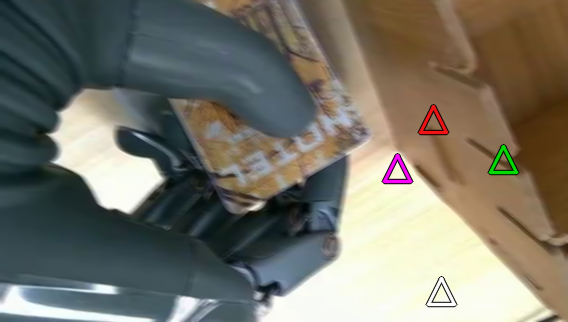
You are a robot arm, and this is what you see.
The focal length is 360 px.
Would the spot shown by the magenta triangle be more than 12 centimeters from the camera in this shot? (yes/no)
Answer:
yes
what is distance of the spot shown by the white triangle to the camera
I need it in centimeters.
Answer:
The depth at the spot shown by the white triangle is 28.2 centimeters.
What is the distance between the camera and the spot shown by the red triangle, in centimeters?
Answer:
The z-distance from the camera to the spot shown by the red triangle is 13.3 centimeters.
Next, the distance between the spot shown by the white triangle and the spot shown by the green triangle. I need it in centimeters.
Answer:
Measured point to point, the spot shown by the white triangle and the spot shown by the green triangle are 22.5 centimeters apart.
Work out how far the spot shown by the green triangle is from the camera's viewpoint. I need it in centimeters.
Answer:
The depth of the spot shown by the green triangle is 9.7 centimeters.
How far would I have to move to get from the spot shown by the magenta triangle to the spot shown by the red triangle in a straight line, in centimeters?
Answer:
Between the spot shown by the magenta triangle and the spot shown by the red triangle, the distance is 8.8 centimeters.
